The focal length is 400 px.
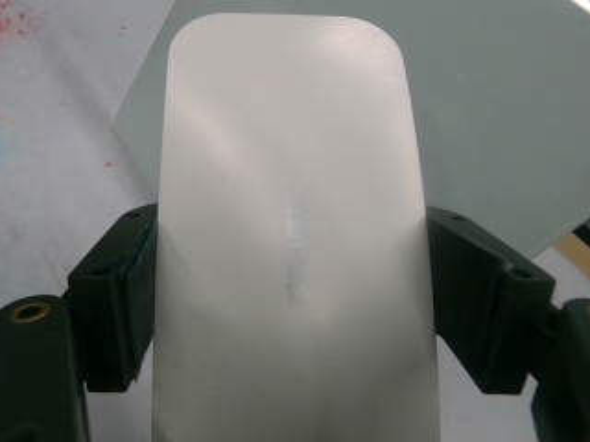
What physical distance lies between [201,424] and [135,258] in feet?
0.12

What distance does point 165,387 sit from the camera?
8.3 cm

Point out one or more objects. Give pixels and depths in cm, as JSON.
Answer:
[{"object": "board", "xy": [515, 120], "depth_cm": 14.5}]

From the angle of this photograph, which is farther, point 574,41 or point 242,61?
point 574,41

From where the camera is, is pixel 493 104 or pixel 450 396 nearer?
pixel 493 104

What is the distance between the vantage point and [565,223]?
14.0 cm

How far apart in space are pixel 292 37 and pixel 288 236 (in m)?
0.05

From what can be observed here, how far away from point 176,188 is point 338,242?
3.7cm

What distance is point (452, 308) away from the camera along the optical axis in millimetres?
87

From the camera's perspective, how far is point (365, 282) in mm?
88

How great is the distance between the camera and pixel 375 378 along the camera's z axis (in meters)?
0.09

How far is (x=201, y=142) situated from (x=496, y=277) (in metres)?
0.07

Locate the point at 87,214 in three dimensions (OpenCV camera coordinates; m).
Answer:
(-0.115, -0.004, 0.212)

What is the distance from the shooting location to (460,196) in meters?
0.15

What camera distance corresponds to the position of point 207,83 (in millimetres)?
91

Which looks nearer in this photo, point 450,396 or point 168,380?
point 168,380

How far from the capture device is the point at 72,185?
22.0 centimetres

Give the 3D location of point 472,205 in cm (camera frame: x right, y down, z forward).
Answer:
(6.5, -0.6, 15.3)
